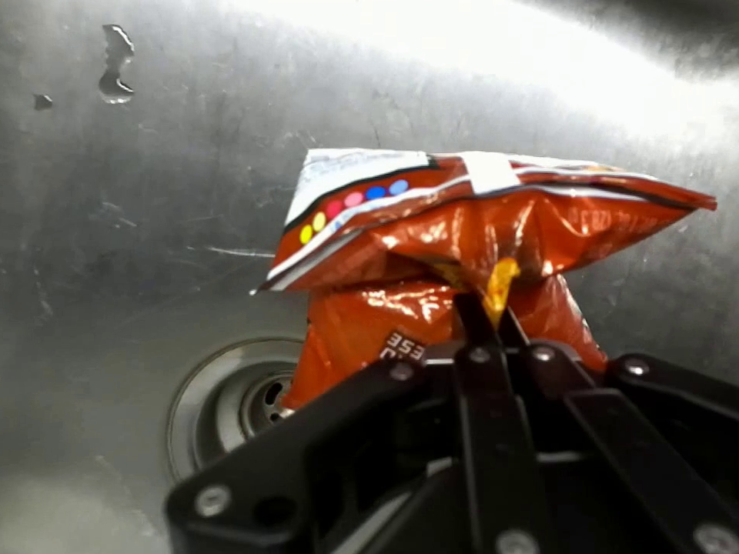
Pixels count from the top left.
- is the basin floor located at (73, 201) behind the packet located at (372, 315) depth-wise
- yep
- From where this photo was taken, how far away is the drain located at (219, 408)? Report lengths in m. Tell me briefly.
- About 0.287 m.
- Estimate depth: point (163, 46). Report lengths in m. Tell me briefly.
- 0.253 m.
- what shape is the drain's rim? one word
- Round
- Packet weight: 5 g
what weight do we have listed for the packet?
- 5 g
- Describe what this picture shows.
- A black gripper is at an orange-red packet lying in a metal sink, partly over the drain.
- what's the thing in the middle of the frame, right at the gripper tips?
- It's a shiny orange-red snack packet.
